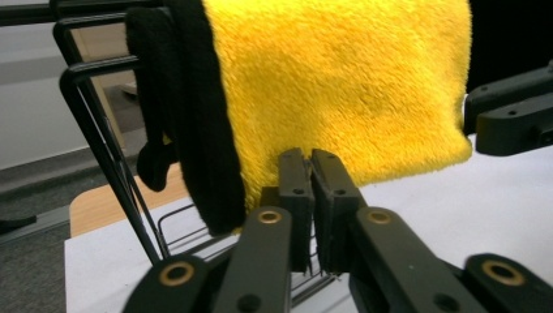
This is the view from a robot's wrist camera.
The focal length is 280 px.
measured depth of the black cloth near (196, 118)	4.2 inches
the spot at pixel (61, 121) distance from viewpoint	45.5 inches
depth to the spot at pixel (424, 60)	5.3 inches
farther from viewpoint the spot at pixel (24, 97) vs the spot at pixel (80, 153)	The spot at pixel (80, 153)
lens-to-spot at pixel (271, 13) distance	4.3 inches
